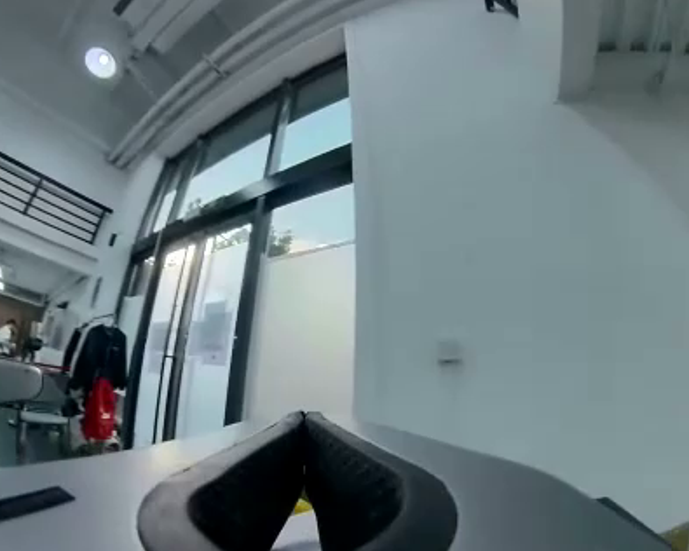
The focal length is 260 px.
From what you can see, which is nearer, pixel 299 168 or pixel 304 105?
pixel 299 168

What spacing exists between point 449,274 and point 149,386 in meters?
2.814

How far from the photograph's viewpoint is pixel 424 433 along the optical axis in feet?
2.973

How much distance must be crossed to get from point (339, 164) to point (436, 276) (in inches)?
48.58

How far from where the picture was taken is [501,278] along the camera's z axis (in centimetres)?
99.1

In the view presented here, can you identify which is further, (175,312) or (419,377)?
(175,312)

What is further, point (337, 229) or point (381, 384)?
point (337, 229)

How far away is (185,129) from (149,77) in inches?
48.70

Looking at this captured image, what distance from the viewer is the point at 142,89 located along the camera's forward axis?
3.168 m

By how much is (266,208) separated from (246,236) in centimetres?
30.2

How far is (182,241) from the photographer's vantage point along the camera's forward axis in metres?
2.626

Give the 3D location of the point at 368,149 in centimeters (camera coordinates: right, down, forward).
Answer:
(15.7, -75.1, 150.4)

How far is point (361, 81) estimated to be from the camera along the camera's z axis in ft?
5.830

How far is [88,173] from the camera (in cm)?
317.4

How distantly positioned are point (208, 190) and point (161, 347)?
1.898 m

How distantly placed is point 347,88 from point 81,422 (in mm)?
4241

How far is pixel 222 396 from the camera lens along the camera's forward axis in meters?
1.723

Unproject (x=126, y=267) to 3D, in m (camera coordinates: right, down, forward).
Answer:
(-3.114, -0.137, 3.049)

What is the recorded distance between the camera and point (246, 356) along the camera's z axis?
1.740 meters

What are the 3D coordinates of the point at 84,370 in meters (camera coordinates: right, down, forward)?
(-2.437, 0.906, 1.712)

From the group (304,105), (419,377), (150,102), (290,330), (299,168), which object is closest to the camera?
(419,377)

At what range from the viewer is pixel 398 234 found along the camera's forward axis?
48.81 inches

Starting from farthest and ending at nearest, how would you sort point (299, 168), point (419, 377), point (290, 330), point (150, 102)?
point (150, 102) → point (299, 168) → point (290, 330) → point (419, 377)
